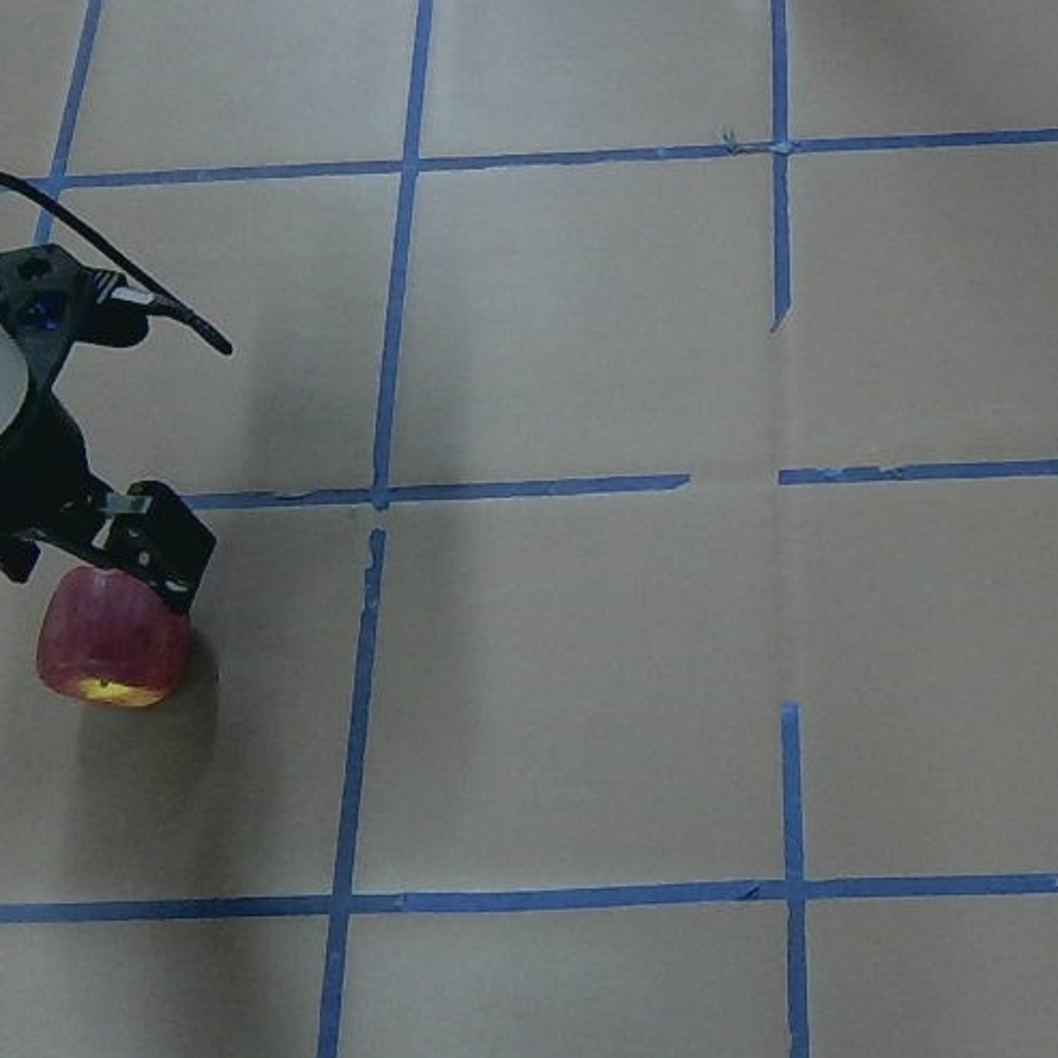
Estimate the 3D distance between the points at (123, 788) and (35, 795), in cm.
4.9
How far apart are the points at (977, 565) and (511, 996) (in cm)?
34.5
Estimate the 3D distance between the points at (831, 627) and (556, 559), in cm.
16.5
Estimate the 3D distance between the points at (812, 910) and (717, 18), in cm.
60.4
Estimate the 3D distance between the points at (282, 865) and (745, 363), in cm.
38.9
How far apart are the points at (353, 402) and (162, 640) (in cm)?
18.9
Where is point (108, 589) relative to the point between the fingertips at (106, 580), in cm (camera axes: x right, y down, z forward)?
-0.1, 0.5, 0.5
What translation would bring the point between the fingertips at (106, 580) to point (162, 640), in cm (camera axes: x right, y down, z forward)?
2.4, 3.3, 1.5
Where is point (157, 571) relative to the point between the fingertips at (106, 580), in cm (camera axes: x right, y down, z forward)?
4.9, -0.7, -5.4
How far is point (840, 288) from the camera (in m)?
0.936
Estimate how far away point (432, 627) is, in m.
0.860
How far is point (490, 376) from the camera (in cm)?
92.4
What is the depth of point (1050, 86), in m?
0.988
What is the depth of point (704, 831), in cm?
79.9
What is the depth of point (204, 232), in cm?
98.4
